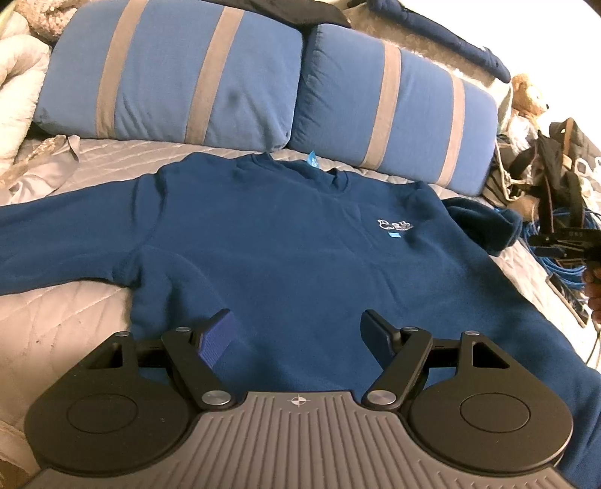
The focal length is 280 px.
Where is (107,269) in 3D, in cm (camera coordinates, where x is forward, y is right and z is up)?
(20.3, -16.6, -1.6)

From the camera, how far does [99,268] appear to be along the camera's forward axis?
0.202 meters

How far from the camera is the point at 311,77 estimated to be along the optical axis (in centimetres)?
49.4

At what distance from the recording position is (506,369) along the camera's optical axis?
0.197 ft

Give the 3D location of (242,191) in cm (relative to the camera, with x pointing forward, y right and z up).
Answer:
(34.9, -7.1, 7.7)

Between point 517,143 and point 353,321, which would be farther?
point 517,143

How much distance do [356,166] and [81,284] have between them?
565 mm

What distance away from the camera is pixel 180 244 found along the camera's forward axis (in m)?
0.238

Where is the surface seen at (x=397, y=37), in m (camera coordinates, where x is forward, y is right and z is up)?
(0.549, 0.265, 0.571)

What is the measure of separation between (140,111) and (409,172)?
59.4 centimetres

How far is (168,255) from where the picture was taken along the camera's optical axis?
0.216 metres

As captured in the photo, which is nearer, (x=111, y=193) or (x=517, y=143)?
(x=111, y=193)

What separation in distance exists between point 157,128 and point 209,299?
43.2cm

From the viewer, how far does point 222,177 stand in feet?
1.215

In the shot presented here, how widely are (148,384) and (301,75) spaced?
23.69 inches

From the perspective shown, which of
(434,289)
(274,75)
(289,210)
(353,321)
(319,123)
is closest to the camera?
(353,321)

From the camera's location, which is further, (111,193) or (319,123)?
(319,123)

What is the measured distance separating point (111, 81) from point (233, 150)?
29.4 centimetres

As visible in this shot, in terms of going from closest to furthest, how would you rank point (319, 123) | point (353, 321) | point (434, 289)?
point (353, 321), point (434, 289), point (319, 123)

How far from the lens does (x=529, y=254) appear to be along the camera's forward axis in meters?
0.503

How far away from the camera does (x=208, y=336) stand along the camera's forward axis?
0.326ft

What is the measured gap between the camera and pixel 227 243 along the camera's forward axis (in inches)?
10.60

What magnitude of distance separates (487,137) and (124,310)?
2.811 ft
